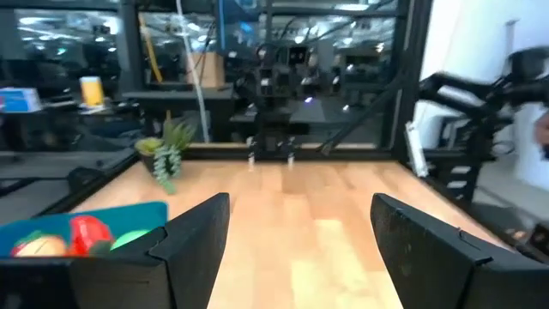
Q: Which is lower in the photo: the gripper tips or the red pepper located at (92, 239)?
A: The red pepper located at (92, 239).
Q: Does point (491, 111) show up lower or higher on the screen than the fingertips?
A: Higher.
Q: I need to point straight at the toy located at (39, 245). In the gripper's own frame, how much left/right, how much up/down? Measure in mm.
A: 258 mm left; 127 mm down.
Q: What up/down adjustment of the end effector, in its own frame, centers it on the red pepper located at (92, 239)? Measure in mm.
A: 141 mm down.
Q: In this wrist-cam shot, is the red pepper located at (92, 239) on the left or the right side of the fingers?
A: Left.
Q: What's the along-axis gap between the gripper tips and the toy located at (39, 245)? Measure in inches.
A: 5.5 in.
